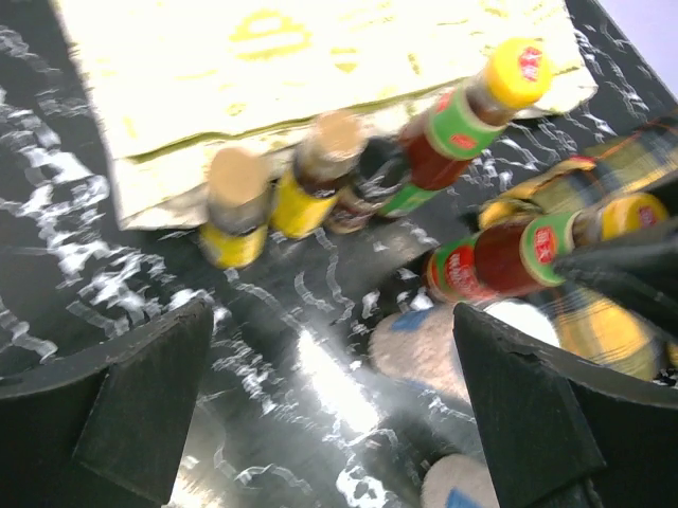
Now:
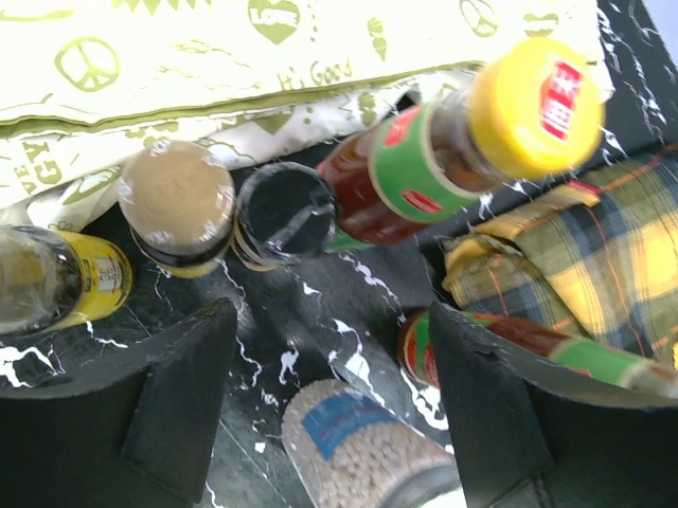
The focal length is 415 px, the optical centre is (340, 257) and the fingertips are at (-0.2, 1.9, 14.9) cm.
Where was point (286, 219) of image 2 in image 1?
[379, 167]
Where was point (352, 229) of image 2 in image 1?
[417, 180]
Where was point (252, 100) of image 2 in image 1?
[335, 112]
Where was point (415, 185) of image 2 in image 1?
[459, 130]
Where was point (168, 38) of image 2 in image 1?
[279, 78]
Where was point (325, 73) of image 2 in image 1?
[382, 91]
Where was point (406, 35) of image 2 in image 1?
[434, 61]
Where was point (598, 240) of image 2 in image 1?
[598, 194]
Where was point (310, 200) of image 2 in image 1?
[392, 156]
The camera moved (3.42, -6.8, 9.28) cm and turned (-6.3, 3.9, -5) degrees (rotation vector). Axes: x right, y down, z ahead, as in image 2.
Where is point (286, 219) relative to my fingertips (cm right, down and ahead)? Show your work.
In image 1: (379, 167)
Lens distortion: small
With the camera's turn undone = (379, 167) rotated by (6.3, -3.9, 5) degrees = (361, 121)
Disparity in y = 121 - 219 = -98 px
Pixels from centre = 121 - 257 = -136 px
Depth = (focal length * move down - pixels from centre * move ahead) / disparity = (415 * (-6.8) - (-136) * 9.28) / (-98) = (-2822 - (-1262.08)) / (-98) = -1559.92 / (-98) = 15.9 cm
Right of the camera = (x - centre x) * depth / focal length = (286 - 340) * 15.9 / 415 = -2.1 cm
Down from the camera = (y - centre y) * depth / focal length = (219 - 257) * 15.9 / 415 = -1.5 cm
Offset = (right, down, depth) - fingertips = (-2.1, -1.5, 15.9) - (-0.2, 1.9, 14.9) = (-1.9, -3.4, 1.0) cm
Is that point where the fingertips would close? no
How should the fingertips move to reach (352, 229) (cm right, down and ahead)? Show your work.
In image 1: (417, 180)
Lens distortion: small
With the camera's turn undone = (417, 180) rotated by (6.3, -3.9, 5) degrees = (398, 139)
Disparity in y = 139 - 229 = -90 px
Pixels from centre = 139 - 257 = -118 px
Depth = (focal length * move down - pixels from centre * move ahead) / disparity = (415 * (-6.8) - (-118) * 9.28) / (-90) = (-2822 - (-1095.04)) / (-90) = -1726.96 / (-90) = 19.2 cm
Right of the camera = (x - centre x) * depth / focal length = (352 - 340) * 19.2 / 415 = 0.6 cm
Down from the camera = (y - centre y) * depth / focal length = (229 - 257) * 19.2 / 415 = -1.3 cm
Offset = (right, down, depth) - fingertips = (0.6, -1.3, 19.2) - (-0.2, 1.9, 14.9) = (0.8, -3.2, 4.3) cm
Is that point where the fingertips would close? no
